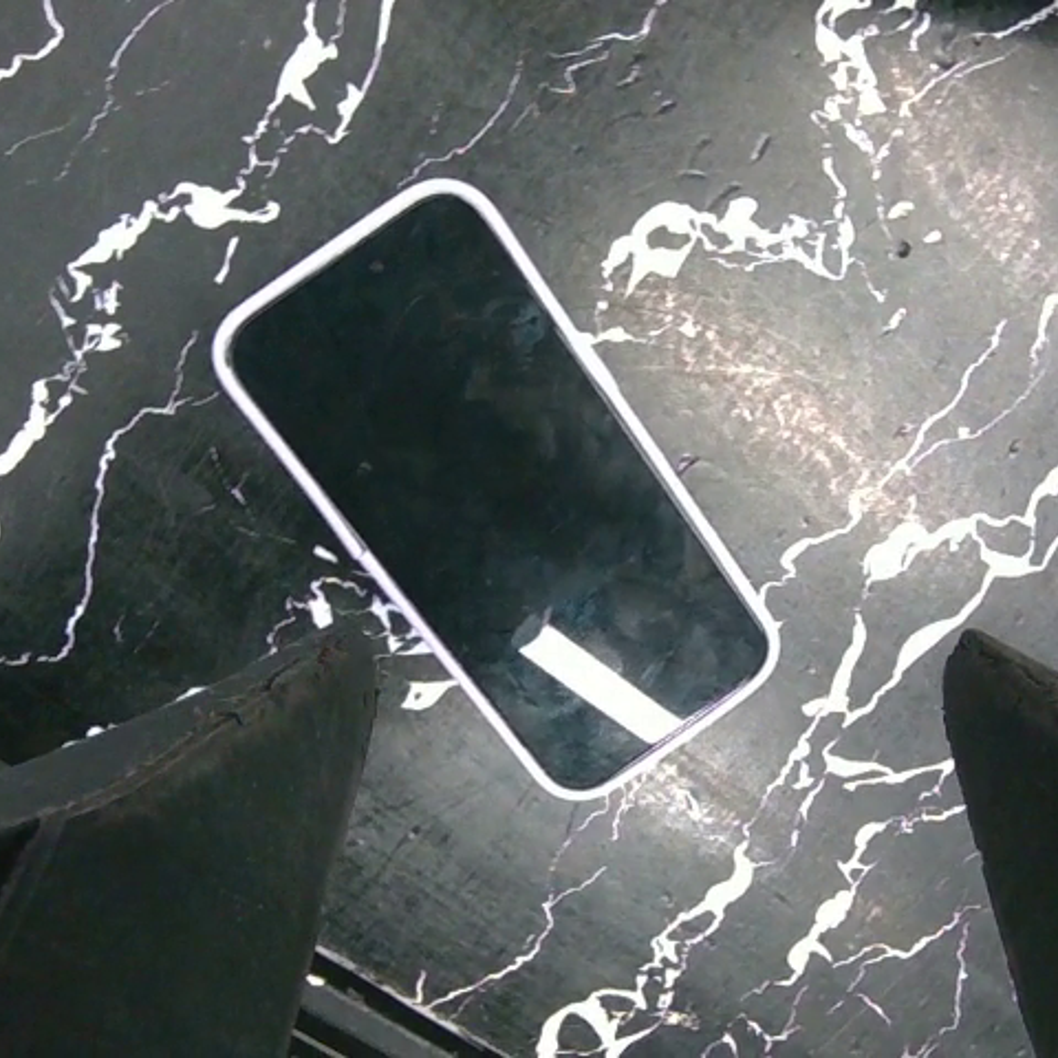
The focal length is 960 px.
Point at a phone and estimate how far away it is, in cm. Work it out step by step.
Position in the image: (417, 380)
Endpoints: (324, 247), (677, 745)
Apparent size = sqrt((677 - 324)**2 + (745 - 247)**2) = 610 px
True size ~ 15.1 cm
Depth = focal length * true size / apparent size = 960 * 15.1 / 610 = 23.8 cm
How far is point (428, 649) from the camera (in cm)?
25.1
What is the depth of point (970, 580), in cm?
27.4
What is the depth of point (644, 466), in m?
0.240
